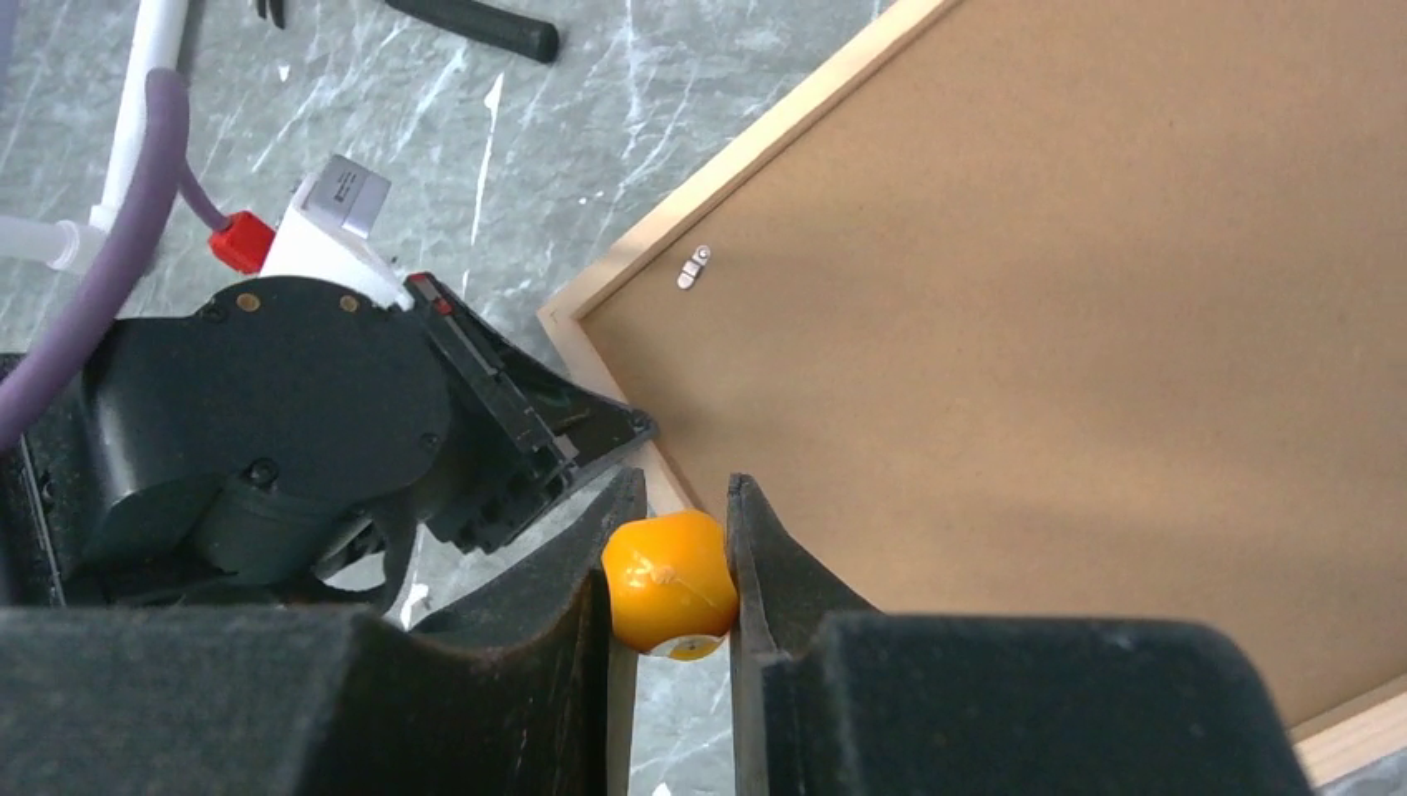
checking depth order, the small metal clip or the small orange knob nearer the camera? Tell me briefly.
Going with the small orange knob.
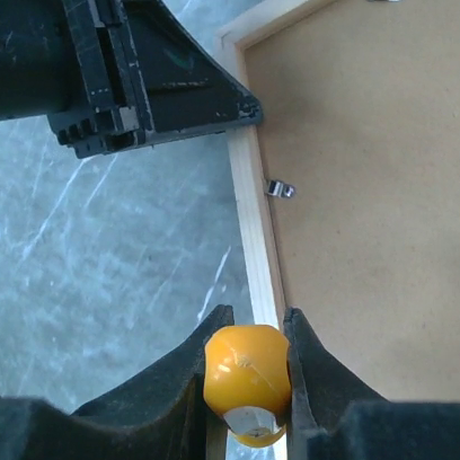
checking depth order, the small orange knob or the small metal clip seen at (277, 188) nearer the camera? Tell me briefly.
Going with the small orange knob.
